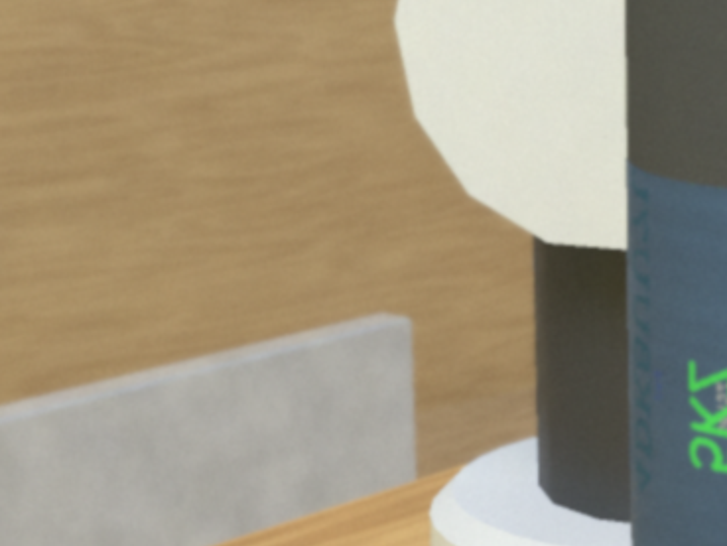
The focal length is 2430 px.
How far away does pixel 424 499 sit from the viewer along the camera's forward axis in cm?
55.2

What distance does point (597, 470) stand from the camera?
0.41 m

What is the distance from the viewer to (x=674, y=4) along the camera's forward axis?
0.865ft

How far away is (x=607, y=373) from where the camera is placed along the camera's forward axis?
40.8 cm

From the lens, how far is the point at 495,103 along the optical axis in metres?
0.40

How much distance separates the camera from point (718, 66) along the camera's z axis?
0.851ft

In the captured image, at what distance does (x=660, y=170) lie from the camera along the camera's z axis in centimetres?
27.0
